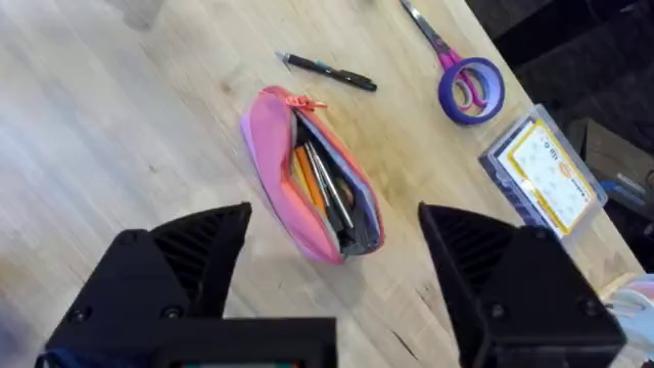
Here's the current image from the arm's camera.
From the bag at column 307, row 175 to the spot at column 225, row 87 it is 15.2 centimetres.
In this image, the depth of the bag at column 307, row 175 is roughly 44.7 centimetres.
Comparing the spot at column 424, row 279 with the spot at column 288, row 106, the nearer to the camera is the spot at column 288, row 106.
From the look of it, the spot at column 636, row 33 is 201.0 centimetres from the camera.
The spot at column 628, row 75 appears at a camera distance of 195.4 centimetres.
Measured from the camera, the spot at column 470, row 208 is 55.7 centimetres away.
The depth of the spot at column 584, row 216 is 57.6 centimetres.
